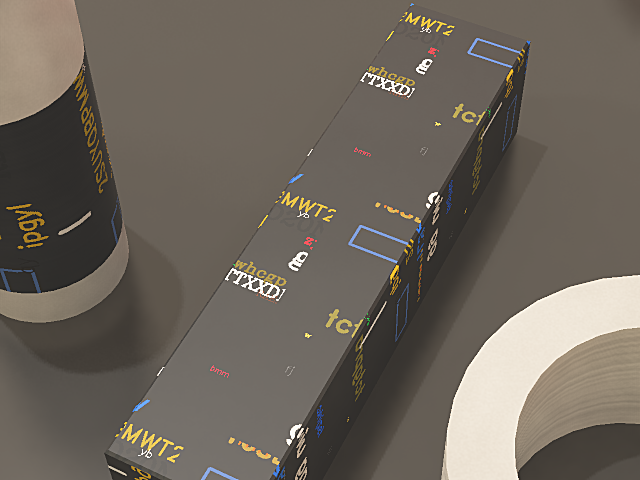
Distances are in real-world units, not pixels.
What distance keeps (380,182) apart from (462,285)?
0.050 meters

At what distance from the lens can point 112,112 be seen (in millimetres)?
437

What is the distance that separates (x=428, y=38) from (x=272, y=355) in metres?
0.125

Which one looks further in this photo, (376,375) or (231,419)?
(376,375)

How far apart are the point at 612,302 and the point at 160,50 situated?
0.203 metres

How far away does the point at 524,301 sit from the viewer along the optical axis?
1.263ft

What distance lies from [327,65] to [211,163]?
0.060m

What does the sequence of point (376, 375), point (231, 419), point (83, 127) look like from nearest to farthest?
point (231, 419) < point (83, 127) < point (376, 375)

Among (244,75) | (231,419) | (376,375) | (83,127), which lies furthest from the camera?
(244,75)

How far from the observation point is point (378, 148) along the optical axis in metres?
0.367

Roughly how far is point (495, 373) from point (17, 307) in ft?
0.487

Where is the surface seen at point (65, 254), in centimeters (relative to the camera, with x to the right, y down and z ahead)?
(-7.2, 0.4, 36.3)

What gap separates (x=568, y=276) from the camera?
0.390m

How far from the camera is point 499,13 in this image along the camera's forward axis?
0.464m

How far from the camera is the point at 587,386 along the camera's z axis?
1.112 feet

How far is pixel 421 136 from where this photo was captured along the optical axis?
0.370 metres

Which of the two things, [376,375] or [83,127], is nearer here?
[83,127]

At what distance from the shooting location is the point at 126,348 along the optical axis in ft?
1.238

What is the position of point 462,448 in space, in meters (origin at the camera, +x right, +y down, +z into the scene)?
(0.034, 0.049, 0.301)

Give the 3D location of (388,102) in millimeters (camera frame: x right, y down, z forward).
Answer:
(20, -41, 378)

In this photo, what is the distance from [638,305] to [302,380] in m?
0.088

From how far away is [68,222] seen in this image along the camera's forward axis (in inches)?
13.94
